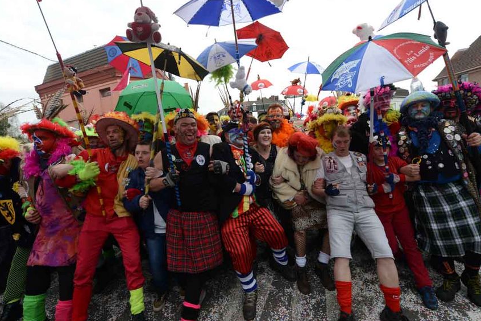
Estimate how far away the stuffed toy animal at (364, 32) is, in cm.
261.3
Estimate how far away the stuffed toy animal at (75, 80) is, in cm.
234.6
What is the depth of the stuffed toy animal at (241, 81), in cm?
277.0
